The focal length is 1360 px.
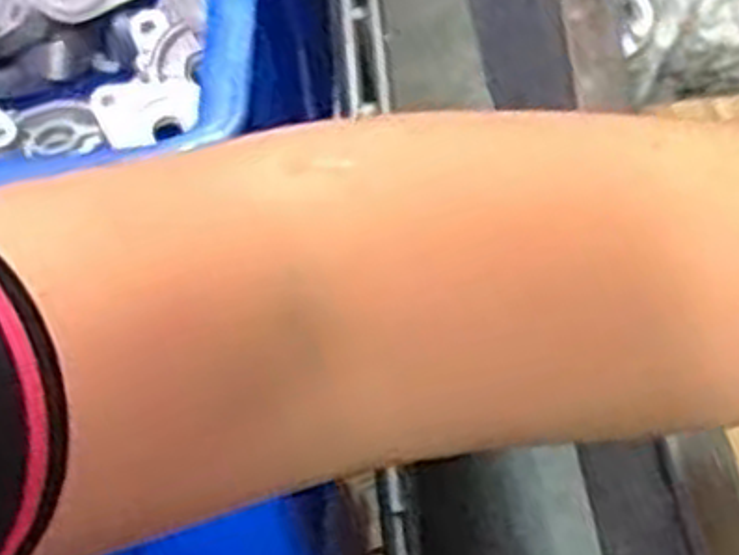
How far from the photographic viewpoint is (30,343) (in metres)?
0.254

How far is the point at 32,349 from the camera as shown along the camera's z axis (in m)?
0.255

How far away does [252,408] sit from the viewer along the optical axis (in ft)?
0.907

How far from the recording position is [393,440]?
30.2 centimetres

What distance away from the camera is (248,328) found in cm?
27.2

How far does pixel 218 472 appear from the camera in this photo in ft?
0.937

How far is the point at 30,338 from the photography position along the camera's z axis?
255mm

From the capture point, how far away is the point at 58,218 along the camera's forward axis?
269 mm

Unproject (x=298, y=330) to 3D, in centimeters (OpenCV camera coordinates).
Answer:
(-1.4, 1.1, 27.5)

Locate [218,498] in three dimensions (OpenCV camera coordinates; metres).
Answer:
(-0.033, 0.048, 0.295)

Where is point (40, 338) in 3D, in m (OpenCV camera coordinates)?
(-0.062, 0.011, 0.255)

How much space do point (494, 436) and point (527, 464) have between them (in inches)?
40.07

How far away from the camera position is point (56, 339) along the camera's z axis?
0.254 meters
